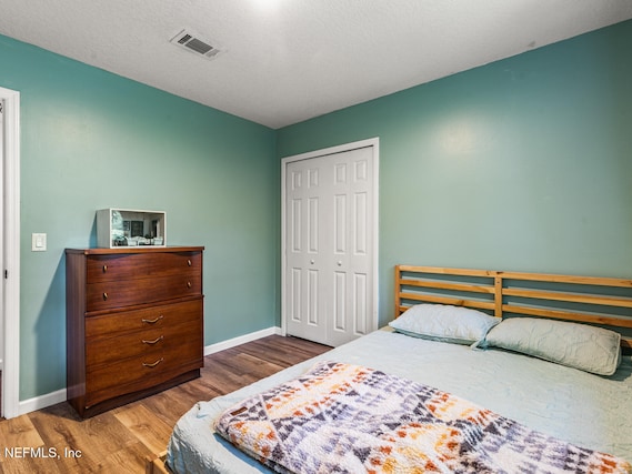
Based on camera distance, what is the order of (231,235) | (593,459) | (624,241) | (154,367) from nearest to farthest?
1. (593,459)
2. (624,241)
3. (154,367)
4. (231,235)

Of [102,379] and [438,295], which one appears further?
[438,295]

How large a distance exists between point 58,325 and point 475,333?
2848mm

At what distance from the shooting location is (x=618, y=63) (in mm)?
1950

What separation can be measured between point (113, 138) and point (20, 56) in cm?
68

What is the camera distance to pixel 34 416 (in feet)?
6.82

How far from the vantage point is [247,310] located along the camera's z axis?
3559 mm

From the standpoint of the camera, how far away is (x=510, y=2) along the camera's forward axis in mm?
1762

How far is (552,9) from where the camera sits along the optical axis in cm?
182

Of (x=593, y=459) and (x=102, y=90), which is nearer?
(x=593, y=459)

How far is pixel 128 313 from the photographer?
220 cm

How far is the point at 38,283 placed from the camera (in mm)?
2181

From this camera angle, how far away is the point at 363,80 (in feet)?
8.74

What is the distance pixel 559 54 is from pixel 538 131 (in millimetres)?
497

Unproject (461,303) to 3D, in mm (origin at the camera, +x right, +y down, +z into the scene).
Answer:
(1128, 516, 2492)

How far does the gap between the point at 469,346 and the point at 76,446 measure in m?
2.37

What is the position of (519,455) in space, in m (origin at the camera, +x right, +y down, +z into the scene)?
(0.61, 0.66, 0.96)

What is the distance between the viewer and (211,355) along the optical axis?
10.3 ft

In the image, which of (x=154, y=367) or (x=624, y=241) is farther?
(x=154, y=367)

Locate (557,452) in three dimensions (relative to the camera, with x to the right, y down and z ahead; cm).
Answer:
(74, 66, 99)

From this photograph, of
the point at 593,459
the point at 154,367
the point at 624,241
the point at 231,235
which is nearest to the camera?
the point at 593,459

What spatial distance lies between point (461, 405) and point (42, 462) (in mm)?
2085

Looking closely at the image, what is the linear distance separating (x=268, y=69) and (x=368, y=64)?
76 centimetres
